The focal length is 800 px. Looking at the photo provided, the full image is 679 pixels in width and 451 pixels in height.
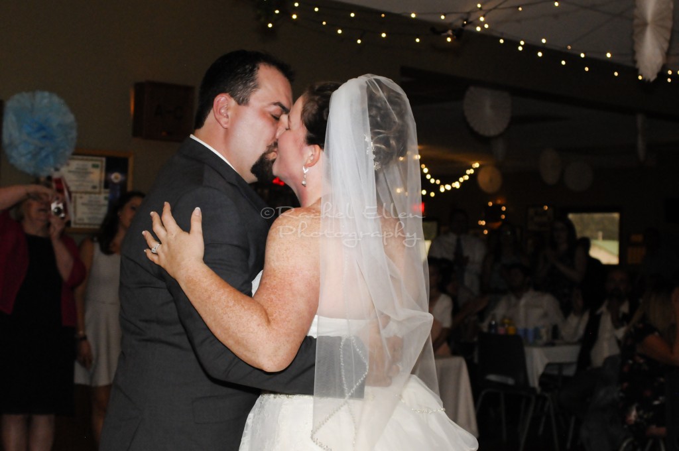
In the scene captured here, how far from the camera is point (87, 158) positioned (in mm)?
4453

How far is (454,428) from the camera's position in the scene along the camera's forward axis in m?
1.95

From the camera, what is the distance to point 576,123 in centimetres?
1103

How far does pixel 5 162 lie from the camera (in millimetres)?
4199

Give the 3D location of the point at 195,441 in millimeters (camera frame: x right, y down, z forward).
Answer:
(-311, 468, 1743)

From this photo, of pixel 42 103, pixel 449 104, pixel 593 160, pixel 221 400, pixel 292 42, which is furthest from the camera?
pixel 593 160

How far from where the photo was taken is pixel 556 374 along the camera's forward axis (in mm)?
5930

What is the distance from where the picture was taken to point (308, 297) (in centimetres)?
167

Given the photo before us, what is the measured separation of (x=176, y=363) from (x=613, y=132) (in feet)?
36.2

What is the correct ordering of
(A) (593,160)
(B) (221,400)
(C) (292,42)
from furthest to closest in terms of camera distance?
(A) (593,160) > (C) (292,42) > (B) (221,400)

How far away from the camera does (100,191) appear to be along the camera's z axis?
4.52 m

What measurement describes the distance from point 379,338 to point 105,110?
3136 mm

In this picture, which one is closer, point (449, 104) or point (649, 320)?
point (649, 320)

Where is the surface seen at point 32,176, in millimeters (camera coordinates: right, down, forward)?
(-1624, -257, 4250)

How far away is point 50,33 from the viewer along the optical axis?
14.0ft

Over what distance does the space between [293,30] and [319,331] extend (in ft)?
12.4

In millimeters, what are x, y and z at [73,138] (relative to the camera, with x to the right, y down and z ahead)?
(-1404, -461, 4254)

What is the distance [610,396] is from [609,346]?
961 millimetres

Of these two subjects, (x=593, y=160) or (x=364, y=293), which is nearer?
(x=364, y=293)

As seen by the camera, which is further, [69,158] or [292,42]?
[292,42]

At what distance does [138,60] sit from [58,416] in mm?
2120

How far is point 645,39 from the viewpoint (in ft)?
14.9

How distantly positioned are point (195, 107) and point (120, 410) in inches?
131
